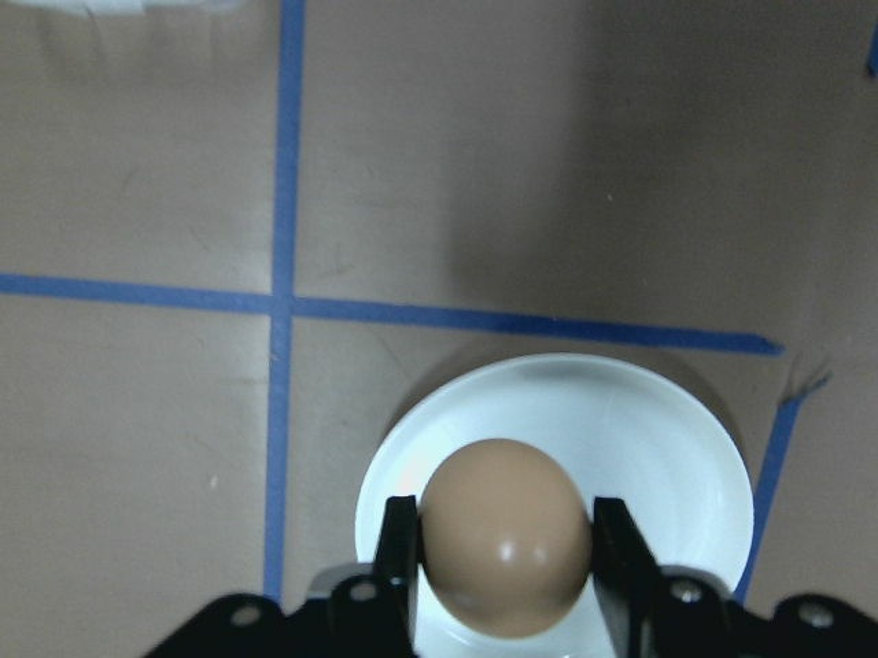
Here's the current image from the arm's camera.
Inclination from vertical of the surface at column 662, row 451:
83°
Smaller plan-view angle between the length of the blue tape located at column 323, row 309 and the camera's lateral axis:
4°
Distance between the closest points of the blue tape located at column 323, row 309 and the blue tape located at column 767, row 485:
2.3 cm
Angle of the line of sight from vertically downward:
15°
